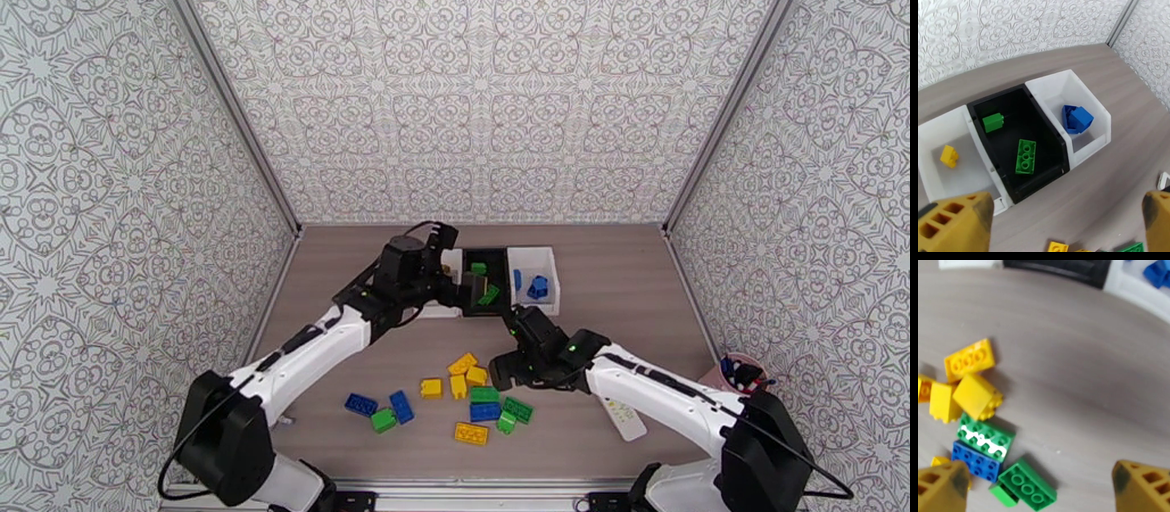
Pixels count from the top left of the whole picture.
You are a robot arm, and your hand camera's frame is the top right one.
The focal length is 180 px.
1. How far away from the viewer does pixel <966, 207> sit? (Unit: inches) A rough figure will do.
approximately 3in
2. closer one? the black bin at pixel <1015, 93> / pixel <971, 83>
the black bin at pixel <1015, 93>
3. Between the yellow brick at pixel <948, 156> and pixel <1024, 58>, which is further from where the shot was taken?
pixel <1024, 58>
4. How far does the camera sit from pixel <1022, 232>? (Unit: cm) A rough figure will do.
approximately 26cm
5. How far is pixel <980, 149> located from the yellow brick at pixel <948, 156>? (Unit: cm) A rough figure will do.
approximately 8cm
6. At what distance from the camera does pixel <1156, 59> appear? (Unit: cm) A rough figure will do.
approximately 55cm
